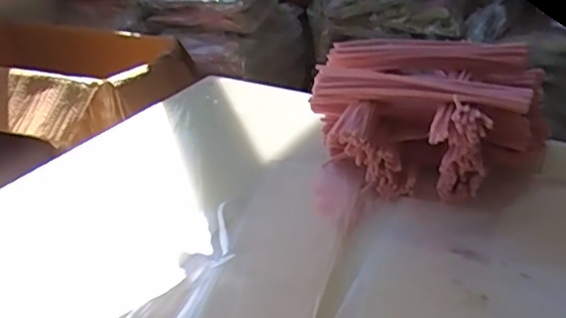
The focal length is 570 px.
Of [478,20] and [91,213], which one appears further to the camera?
[478,20]

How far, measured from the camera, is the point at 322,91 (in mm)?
889

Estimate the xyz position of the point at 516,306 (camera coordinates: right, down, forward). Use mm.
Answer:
(244, 154, 601)

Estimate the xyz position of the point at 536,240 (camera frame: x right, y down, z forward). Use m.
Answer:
(0.314, 0.100, 0.711)

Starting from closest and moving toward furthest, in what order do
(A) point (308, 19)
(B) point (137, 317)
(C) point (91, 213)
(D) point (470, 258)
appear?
(B) point (137, 317) → (D) point (470, 258) → (C) point (91, 213) → (A) point (308, 19)

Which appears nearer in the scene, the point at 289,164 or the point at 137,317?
the point at 137,317

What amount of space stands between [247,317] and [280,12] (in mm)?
1470

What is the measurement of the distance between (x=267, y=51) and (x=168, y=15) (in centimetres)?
36.9

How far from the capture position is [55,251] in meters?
0.99

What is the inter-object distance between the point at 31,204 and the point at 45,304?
0.21 m

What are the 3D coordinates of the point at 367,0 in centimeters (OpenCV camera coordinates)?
(28.0, -52.7, 190.9)

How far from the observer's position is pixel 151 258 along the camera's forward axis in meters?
1.17

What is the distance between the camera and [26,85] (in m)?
1.37

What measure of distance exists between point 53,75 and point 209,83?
0.42m

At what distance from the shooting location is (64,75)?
4.547 ft

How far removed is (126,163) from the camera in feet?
3.47

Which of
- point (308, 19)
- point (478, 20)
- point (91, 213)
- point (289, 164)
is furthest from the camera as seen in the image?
point (308, 19)

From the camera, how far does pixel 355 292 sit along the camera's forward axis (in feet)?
2.05

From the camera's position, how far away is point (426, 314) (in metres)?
0.59

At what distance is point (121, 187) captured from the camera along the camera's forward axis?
1070 millimetres

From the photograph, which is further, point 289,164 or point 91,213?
point 91,213

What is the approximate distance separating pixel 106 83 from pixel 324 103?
66.3 cm

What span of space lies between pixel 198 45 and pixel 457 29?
0.82 meters
